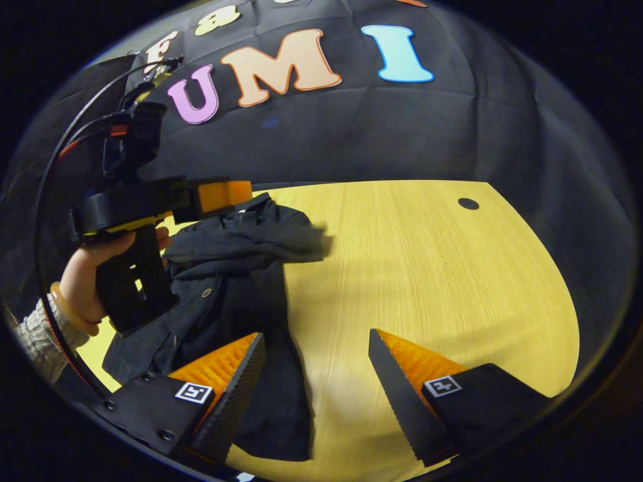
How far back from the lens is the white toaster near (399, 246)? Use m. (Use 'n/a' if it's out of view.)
n/a
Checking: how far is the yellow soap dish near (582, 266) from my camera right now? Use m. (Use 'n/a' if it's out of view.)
n/a
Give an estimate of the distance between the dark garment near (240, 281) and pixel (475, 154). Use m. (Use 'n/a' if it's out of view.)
0.749 m.
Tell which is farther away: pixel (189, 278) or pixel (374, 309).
Pixel (189, 278).
